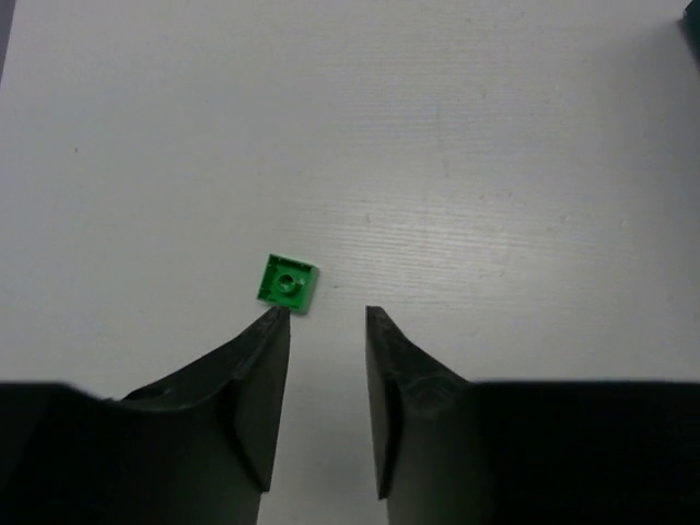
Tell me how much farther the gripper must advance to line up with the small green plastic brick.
9.3 centimeters
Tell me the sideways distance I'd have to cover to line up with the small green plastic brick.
left 3.2 centimeters
